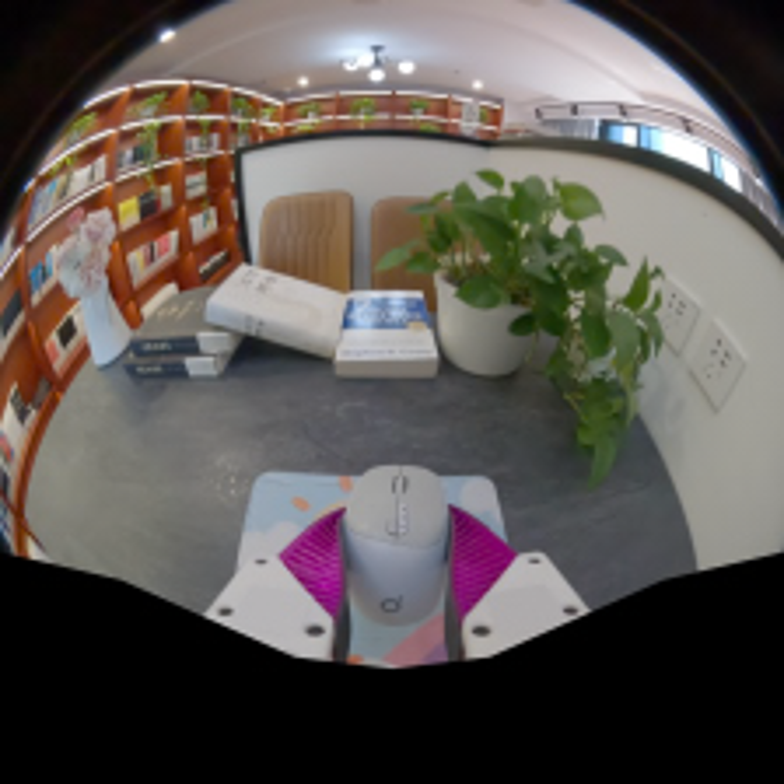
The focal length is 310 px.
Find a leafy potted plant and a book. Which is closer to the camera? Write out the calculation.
Leafy potted plant: at (498, 257), depth: about 23.9 cm
Book: at (386, 334), depth: about 44.9 cm
Comparison: 23.9 < 44.9
Closer to the camera: leafy potted plant
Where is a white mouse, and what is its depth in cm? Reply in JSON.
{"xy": [397, 526], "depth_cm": 11.6}
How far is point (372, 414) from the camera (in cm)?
37.3
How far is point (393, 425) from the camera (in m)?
0.362
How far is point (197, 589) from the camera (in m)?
0.198
